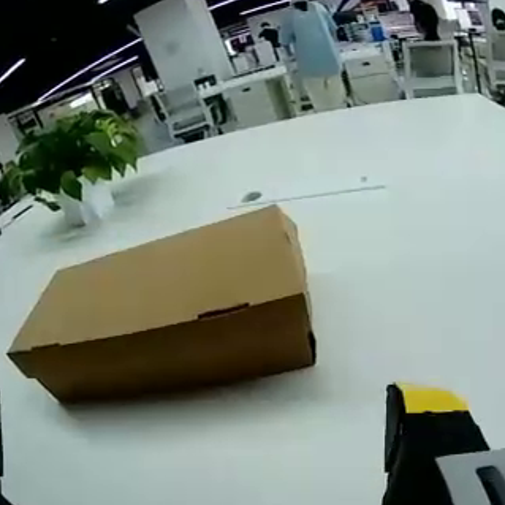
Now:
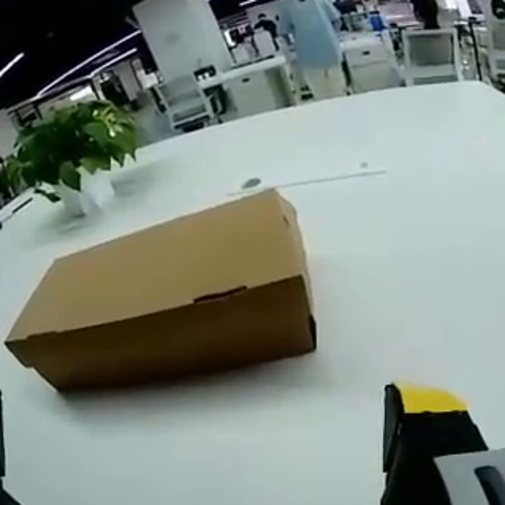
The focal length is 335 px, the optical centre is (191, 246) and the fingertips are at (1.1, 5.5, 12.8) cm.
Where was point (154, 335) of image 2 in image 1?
[158, 349]
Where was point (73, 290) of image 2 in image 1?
[76, 302]
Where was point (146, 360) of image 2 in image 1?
[148, 373]
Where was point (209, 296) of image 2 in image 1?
[212, 313]
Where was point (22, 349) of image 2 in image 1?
[25, 359]
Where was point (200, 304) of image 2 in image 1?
[203, 320]
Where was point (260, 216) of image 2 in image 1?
[262, 232]
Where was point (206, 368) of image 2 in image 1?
[207, 381]
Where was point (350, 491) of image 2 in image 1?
[348, 499]
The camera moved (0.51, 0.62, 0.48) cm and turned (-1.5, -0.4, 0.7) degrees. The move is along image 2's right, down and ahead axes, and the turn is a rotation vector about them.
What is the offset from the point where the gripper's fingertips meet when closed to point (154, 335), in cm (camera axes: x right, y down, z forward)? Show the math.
Match in image 1: (158, 349)
Lens distortion: small
With the camera's turn undone = (158, 349) rotated by (1.5, 0.4, -0.7) degrees = (162, 340)
Disparity in x = 162 - 154 = 8 px, too small to triangulate
Estimated depth ~ 26.8 cm
Right of the camera ~ -3.0 cm
Down from the camera ~ 7.4 cm
Offset = (right, down, depth) - fingertips = (-3.0, 7.4, 26.8) - (1.1, 5.5, 12.8) = (-4.1, 1.9, 14.0) cm
Between the fingers? no
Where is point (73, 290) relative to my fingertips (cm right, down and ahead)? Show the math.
Match in image 1: (76, 302)
Lens distortion: small
With the camera's turn undone = (76, 302) rotated by (1.5, 0.4, -0.7) degrees = (80, 294)
Disparity in x = 80 - 73 = 7 px, too small to triangulate
Estimated depth ~ 33.4 cm
Right of the camera ~ -12.4 cm
Down from the camera ~ 4.7 cm
Offset = (right, down, depth) - fingertips = (-12.4, 4.7, 33.4) - (1.1, 5.5, 12.8) = (-13.5, -0.8, 20.6) cm
Between the fingers? no
